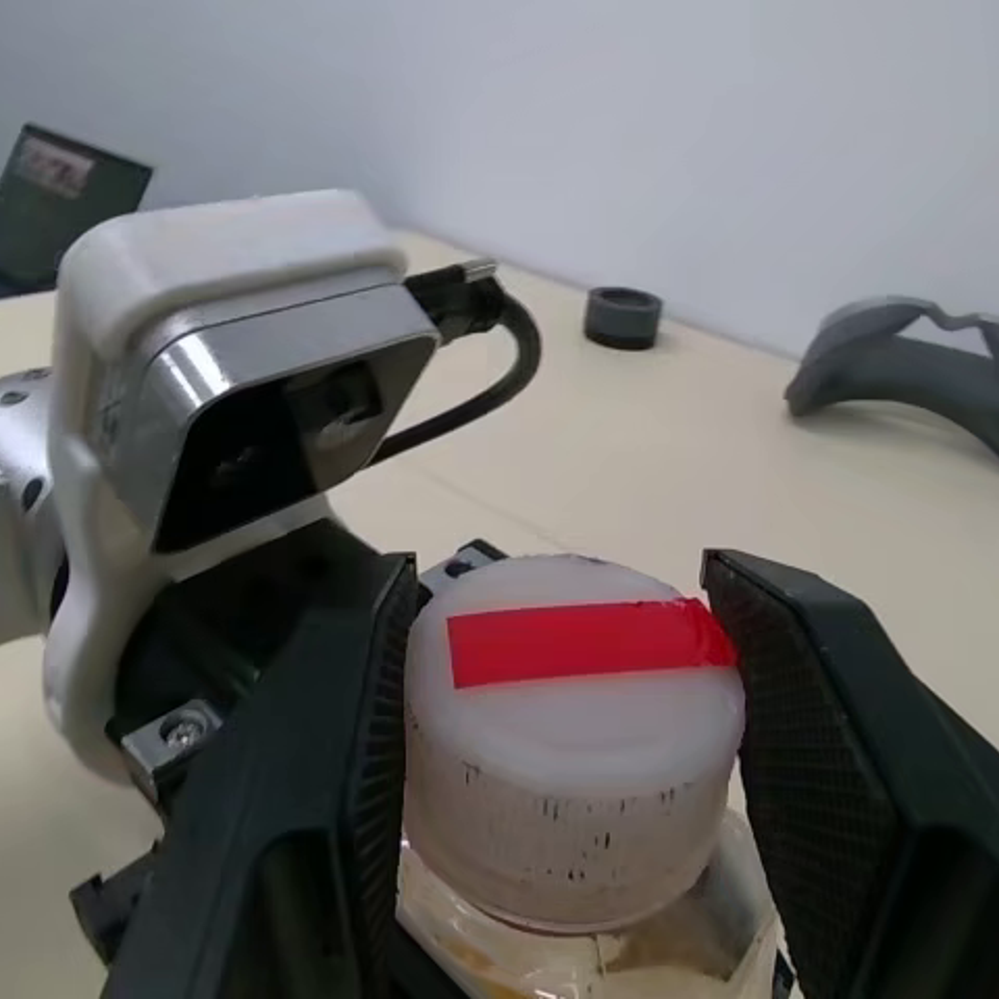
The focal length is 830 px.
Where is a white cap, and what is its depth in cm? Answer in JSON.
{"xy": [567, 800], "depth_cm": 7.9}
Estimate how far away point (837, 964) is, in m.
0.067
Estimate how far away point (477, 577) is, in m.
0.103
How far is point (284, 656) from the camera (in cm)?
7.6
